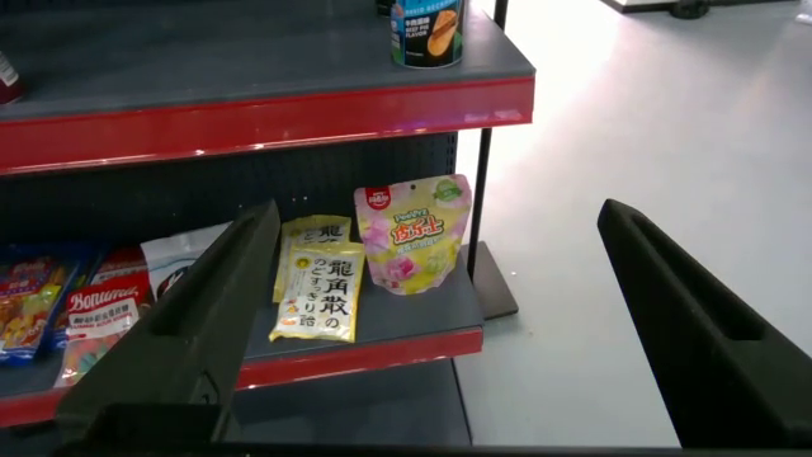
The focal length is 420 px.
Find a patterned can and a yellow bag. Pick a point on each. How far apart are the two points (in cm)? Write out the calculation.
Patterned can: at (426, 19), depth: about 33.9 cm
Yellow bag: at (317, 229), depth: about 80.9 cm
Gap across the image: about 25.4 cm
Depth gap = 80.9 - 33.9 = 47.0 cm
Straight-line distance = sqrt(gap across the image^2 + depth gap^2) = sqrt(25.4^2 + 47.0^2) = 53.4 cm
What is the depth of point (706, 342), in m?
0.081
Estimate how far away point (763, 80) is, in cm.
224.6
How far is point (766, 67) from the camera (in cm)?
233.3
